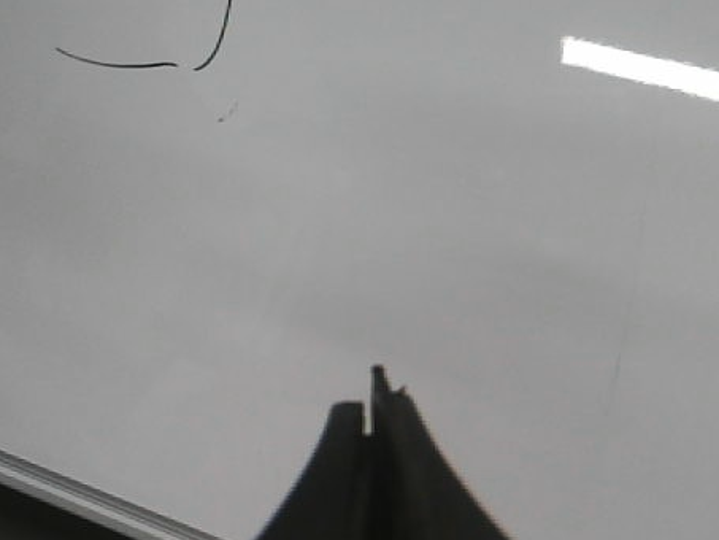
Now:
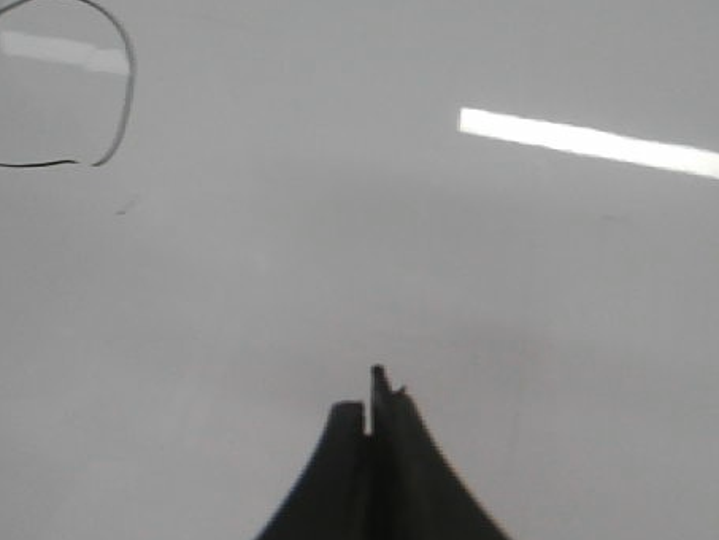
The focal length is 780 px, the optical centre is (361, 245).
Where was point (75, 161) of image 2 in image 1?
[175, 64]
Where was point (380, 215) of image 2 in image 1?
[470, 141]
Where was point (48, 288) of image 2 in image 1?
[139, 186]
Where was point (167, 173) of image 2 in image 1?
[260, 83]
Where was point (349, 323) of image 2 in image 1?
[429, 245]
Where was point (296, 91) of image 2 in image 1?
[396, 7]
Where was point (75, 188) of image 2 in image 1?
[170, 90]
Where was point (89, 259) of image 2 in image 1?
[180, 162]
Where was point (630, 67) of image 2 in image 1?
out of view
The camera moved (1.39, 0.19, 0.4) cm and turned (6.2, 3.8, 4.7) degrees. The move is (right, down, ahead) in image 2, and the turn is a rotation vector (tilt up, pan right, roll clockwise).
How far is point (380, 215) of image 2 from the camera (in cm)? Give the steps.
In image 1: (470, 141)
Lens distortion: small
Corrected for the turn = (470, 141) rotated by (-6.2, -3.8, -4.7) degrees = (412, 220)
Disparity in x = 412 - 380 = 32 px
Pixels from centre = 412 - 361 = 51 px
Depth = (focal length * move right - pixels from centre * move ahead) / disparity = (780 * 1.39 - 51 * 0.4) / 32 = (1084.2 - 20.4) / 32 = 1063.8 / 32 = 33.2 cm
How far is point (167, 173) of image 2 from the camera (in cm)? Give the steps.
In image 1: (260, 83)
Lens distortion: small
Corrected for the turn = (260, 83) rotated by (-6.2, -3.8, -4.7) degrees = (199, 179)
Disparity in x = 199 - 167 = 32 px
Pixels from centre = 199 - 361 = -162 px
Depth = (focal length * move right - pixels from centre * move ahead) / disparity = (780 * 1.39 - (-162) * 0.4) / 32 = (1084.2 - (-64.8)) / 32 = 1149 / 32 = 35.9 cm
